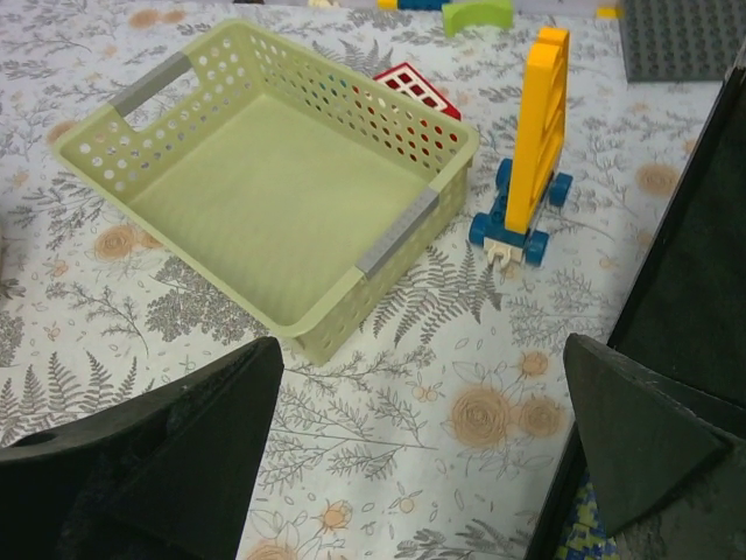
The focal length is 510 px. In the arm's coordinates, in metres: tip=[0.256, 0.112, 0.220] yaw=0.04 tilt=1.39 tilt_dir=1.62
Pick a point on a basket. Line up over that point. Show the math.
Basket: pixel (290, 177)
Spot straight below the gripper: (457, 472)
Error right in the picture ≈ -0.148 m
Error up in the picture ≈ 0.268 m
Picture right, in the arm's axes = (cos(yaw), sin(yaw)) = (cos(0.04), sin(0.04)) = (0.999, 0.040)
Picture up, in the arm's axes = (-sin(yaw), cos(yaw)) = (-0.040, 0.999)
Move = error right × picture right + error up × picture up = -0.148 × (0.999, 0.040) + 0.268 × (-0.040, 0.999) = (-0.159, 0.262) m
Target = tip + move = (0.256, 0.112) + (-0.159, 0.262) = (0.097, 0.374) m
Distance to move = √((-0.159)² + 0.262²) = 0.306 m
Lined up to begin with (within 0.02 m)? 0.306 ≥ 0.02, so no
